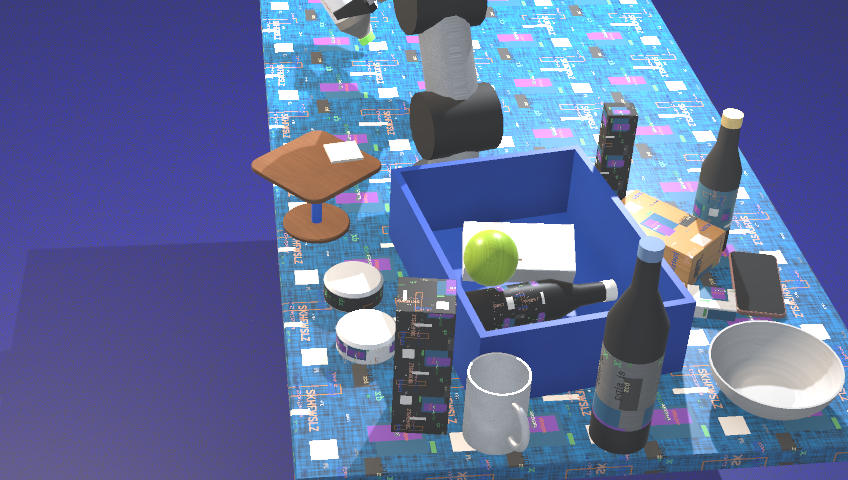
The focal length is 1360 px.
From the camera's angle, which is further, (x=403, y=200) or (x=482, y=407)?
(x=403, y=200)

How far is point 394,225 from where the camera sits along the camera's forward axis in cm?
202.9

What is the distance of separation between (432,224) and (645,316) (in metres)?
0.550

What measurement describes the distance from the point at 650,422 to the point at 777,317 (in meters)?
0.348

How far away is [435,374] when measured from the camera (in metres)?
1.663

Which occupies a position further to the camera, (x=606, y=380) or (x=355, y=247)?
(x=355, y=247)

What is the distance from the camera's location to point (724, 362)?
183.1 centimetres

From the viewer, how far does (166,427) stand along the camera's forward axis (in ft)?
8.600

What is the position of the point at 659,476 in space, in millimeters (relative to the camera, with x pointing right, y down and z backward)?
(447, 449, -2576)

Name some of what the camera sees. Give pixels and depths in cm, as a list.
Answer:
- phone (757, 284): 199.9 cm

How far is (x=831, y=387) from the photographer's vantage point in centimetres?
178.2

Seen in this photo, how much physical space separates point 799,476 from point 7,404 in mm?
1540

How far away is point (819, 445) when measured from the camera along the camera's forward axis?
173.9 cm

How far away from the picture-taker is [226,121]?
3.556m

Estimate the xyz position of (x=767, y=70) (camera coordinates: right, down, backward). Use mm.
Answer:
(995, -491, -3927)

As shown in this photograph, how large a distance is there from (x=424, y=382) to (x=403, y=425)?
0.255 ft

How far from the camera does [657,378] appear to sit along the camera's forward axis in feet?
5.427

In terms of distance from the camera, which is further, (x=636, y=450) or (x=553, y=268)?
(x=553, y=268)
